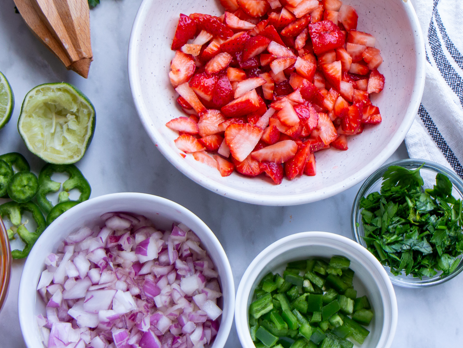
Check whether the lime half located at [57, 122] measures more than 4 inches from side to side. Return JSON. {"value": false}
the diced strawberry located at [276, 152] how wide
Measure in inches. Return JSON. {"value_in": 0.4}
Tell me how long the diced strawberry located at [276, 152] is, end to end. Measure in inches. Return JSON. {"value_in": 1.0}
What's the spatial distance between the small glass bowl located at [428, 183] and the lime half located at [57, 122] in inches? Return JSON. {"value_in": 9.0}
